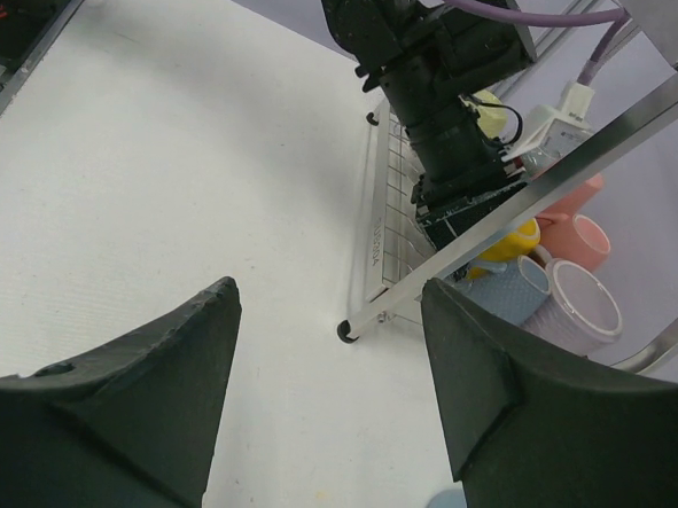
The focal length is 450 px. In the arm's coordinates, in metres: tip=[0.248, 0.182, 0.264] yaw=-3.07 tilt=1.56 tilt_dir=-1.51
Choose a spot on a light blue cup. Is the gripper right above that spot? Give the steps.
Light blue cup: at (513, 289)
Going straight down, the gripper lands at: (169, 449)
Offset right in the picture ≈ 0.264 m
Offset up in the picture ≈ 0.146 m
Picture right, in the arm's axes = (cos(yaw), sin(yaw)) = (cos(-3.07), sin(-3.07)) = (-0.997, -0.072)
Picture up, in the arm's axes = (-sin(yaw), cos(yaw)) = (0.072, -0.997)
Move = offset right × picture right + offset up × picture up = 0.264 × (-0.997, -0.072) + 0.146 × (0.072, -0.997) = (-0.253, -0.165) m
Goal = tip + move = (0.248, 0.182) + (-0.253, -0.165) = (-0.005, 0.017) m
Distance to move = √((-0.253)² + (-0.165)²) = 0.302 m
Lined up (within 0.02 m)? 0.302 ≥ 0.02, so no
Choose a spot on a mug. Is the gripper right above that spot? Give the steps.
Mug: at (579, 319)
Going straight down, the gripper lands at: (169, 449)
Offset right in the picture ≈ 0.334 m
Offset up in the picture ≈ 0.126 m
Picture right, in the arm's axes = (cos(yaw), sin(yaw)) = (cos(-3.07), sin(-3.07)) = (-0.997, -0.072)
Picture up, in the arm's axes = (-sin(yaw), cos(yaw)) = (0.072, -0.997)
Move = offset right × picture right + offset up × picture up = 0.334 × (-0.997, -0.072) + 0.126 × (0.072, -0.997) = (-0.324, -0.150) m
Goal = tip + move = (0.248, 0.182) + (-0.324, -0.150) = (-0.076, 0.032) m
Distance to move = √((-0.324)² + (-0.150)²) = 0.357 m
Lined up (within 0.02 m)? 0.357 ≥ 0.02, so no
